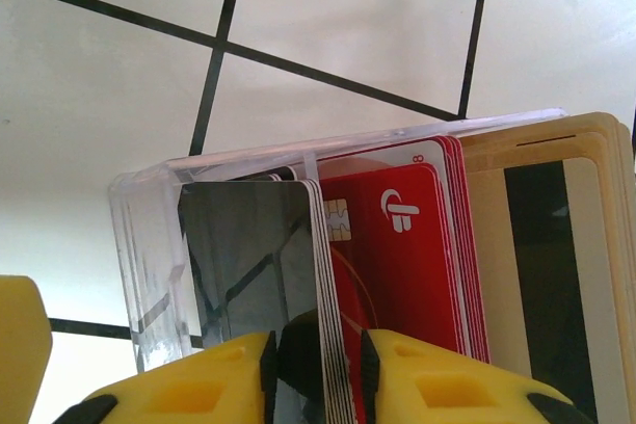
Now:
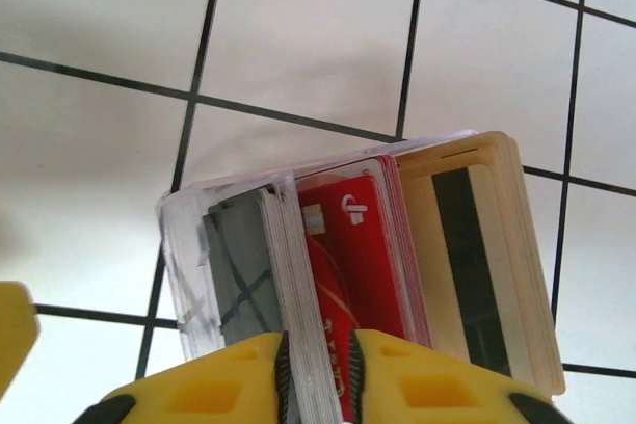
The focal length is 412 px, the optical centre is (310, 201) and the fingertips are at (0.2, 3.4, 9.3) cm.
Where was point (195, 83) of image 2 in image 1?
[224, 25]
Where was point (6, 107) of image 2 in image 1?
out of view
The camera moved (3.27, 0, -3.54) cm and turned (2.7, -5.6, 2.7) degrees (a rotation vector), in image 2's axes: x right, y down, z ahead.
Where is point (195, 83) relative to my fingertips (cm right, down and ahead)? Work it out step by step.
Match in image 1: (224, 25)
Lens distortion: small
With the camera's turn undone = (224, 25) rotated by (-2.7, 5.6, -2.7) degrees = (259, 53)
Shift in x = 259 - 195 = 64 px
Pixels from centre = 259 - 310 = -51 px
Depth = (focal length × move right - pixels from centre × move ahead) / shift = (412 × 3.27 - (-51) × (-3.54)) / 64 = (1347.24 - 180.54) / 64 = 1166.7 / 64 = 18.2 cm
Right of the camera = (x - centre x) × depth / focal length = (195 - 310) × 18.2 / 412 = -5.1 cm
Down from the camera = (y - centre y) × depth / focal length = (83 - 201) × 18.2 / 412 = -5.2 cm
From the fingertips = (right, down, depth) - fingertips = (-5.1, -5.2, 18.2) - (0.2, 3.4, 9.3) = (-5.3, -8.6, 8.9) cm
Between the fingers? no
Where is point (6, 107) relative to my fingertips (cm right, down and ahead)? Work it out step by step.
Match in image 1: out of view, so can't triangulate
Estimated depth ≈ 16.9 cm
Right of the camera = (x - centre x) × depth / focal length = (6 - 310) × 16.9 / 412 = -12.5 cm
Down from the camera = (y - centre y) × depth / focal length = (107 - 201) × 16.9 / 412 = -3.9 cm
From the fingertips = (right, down, depth) - fingertips = (-12.5, -3.9, 16.9) - (0.2, 3.4, 9.3) = (-12.7, -7.3, 7.6) cm
Between the fingers? no
